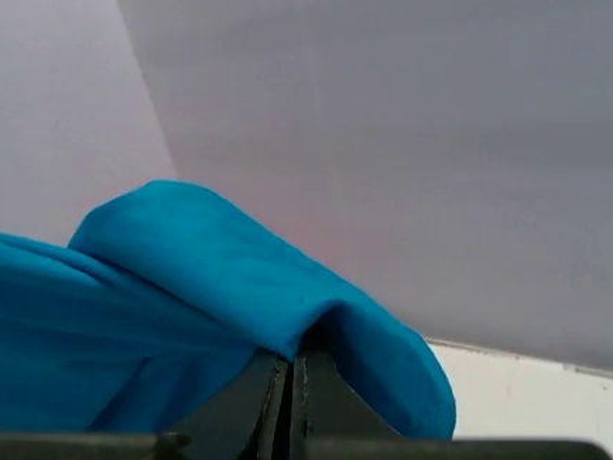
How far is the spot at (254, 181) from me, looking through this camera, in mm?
1056
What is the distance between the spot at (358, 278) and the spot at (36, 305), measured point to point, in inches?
35.2
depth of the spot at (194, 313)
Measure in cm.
14.2
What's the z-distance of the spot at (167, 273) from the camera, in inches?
5.6
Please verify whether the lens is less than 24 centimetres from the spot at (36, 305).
Yes
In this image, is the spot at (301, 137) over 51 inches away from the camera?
No
